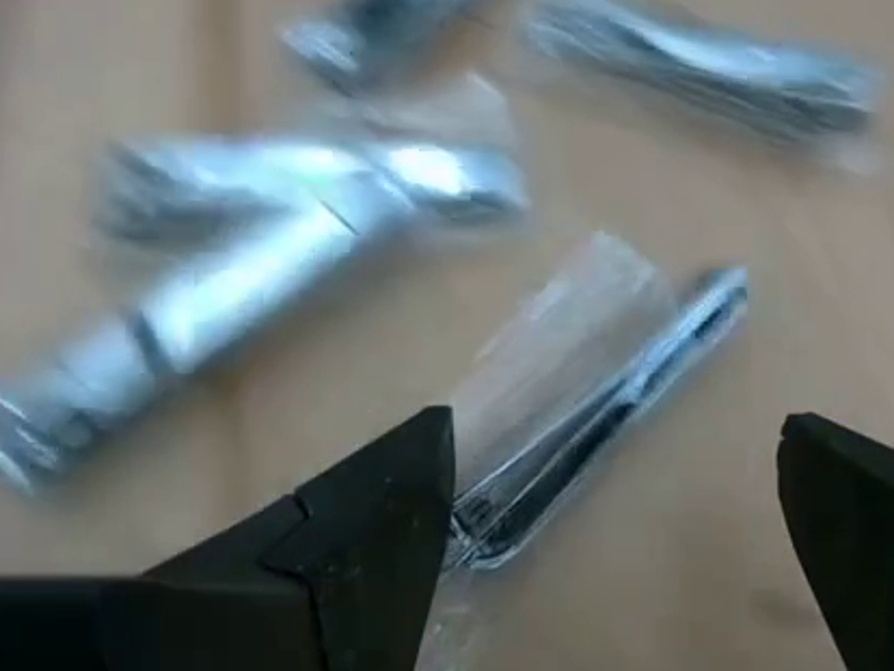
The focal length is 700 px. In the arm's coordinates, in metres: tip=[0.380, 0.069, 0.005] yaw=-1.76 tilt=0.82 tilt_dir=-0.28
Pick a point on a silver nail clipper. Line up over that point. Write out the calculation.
Silver nail clipper: at (508, 505)
Where the gripper would land: (603, 447)
Error right in the image ≈ -0.016 m
Error up in the image ≈ -0.009 m
Image right, in the arm's axes = (cos(yaw), sin(yaw)) = (cos(-1.76), sin(-1.76)) = (-0.188, -0.982)
Image up, in the arm's axes = (-sin(yaw), cos(yaw)) = (0.982, -0.188)
Move = error right · image right + error up · image up = -0.016 · (-0.188, -0.982) + (-0.009) · (0.982, -0.188) = (-0.006, 0.017) m
Goal = tip + move = (0.380, 0.069) + (-0.006, 0.017) = (0.374, 0.086) m
Distance to move = √((-0.006)² + 0.017²) = 0.018 m
Already lined up (within 0.02 m)? 0.018 < 0.02, so yes
